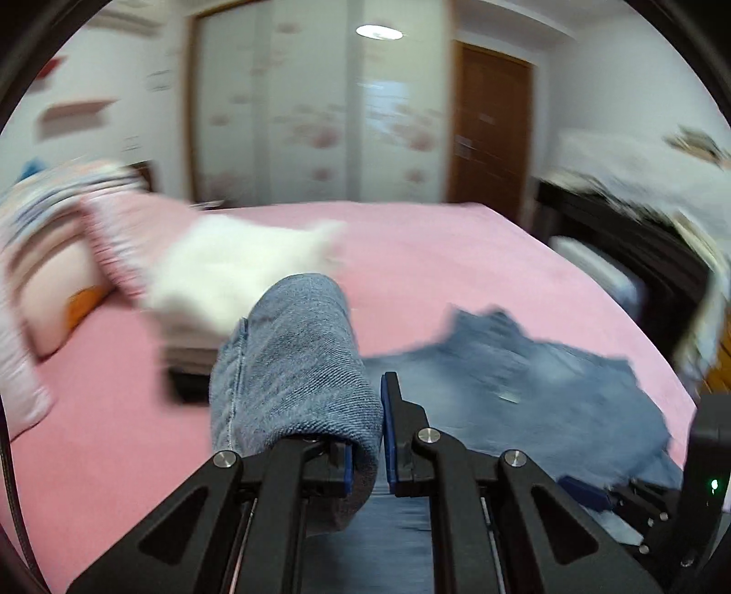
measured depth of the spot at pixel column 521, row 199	2.58 metres
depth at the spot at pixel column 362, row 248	0.84 metres
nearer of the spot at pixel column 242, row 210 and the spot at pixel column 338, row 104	the spot at pixel column 242, row 210
